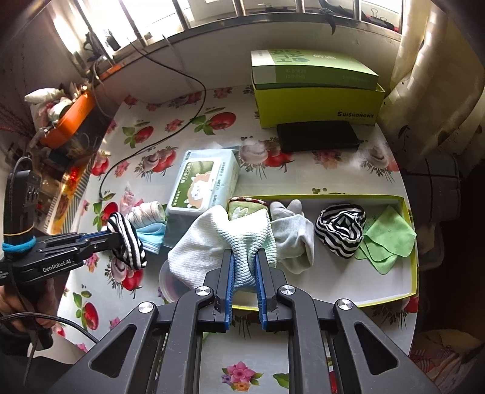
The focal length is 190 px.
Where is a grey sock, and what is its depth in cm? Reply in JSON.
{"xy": [292, 239], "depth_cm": 21.1}
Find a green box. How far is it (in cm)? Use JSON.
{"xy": [315, 91], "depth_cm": 27.6}
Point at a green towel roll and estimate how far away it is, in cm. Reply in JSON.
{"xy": [239, 208], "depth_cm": 24.9}
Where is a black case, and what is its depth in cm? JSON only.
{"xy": [318, 136], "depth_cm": 32.4}
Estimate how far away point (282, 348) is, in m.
0.197
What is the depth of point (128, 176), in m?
0.401
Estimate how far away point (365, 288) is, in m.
0.203
